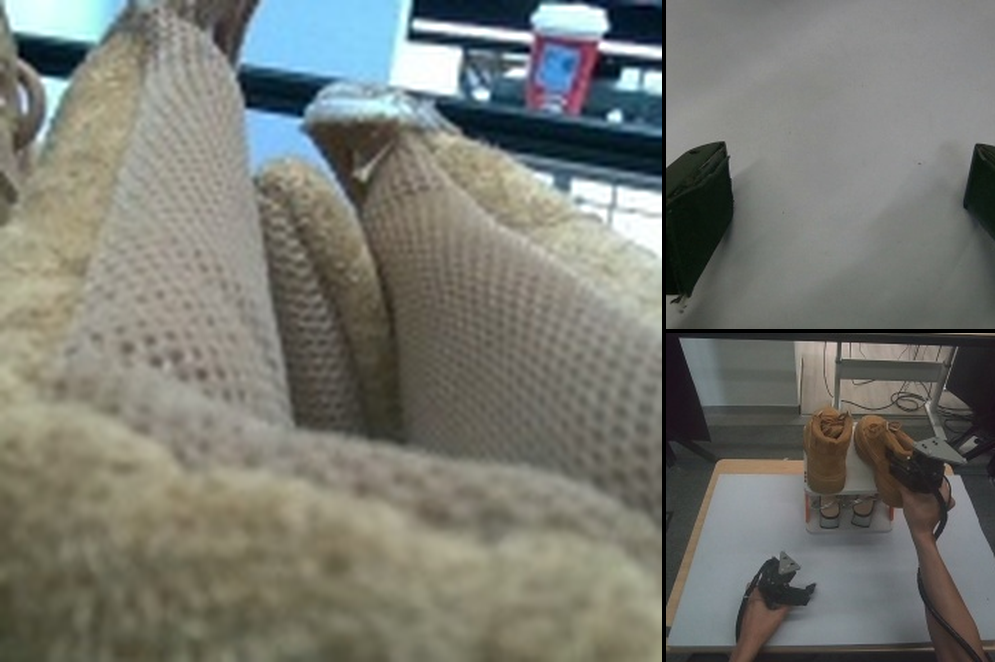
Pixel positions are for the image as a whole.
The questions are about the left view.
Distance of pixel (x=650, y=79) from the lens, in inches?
~58.9 in.
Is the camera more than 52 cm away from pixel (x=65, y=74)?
Yes.
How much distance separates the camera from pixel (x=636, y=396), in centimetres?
~6.6 cm.
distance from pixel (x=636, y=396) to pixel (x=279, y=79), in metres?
~1.020 m.
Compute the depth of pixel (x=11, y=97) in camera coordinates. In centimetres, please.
~18.8 cm.
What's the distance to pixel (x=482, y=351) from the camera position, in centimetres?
~8.0 cm.
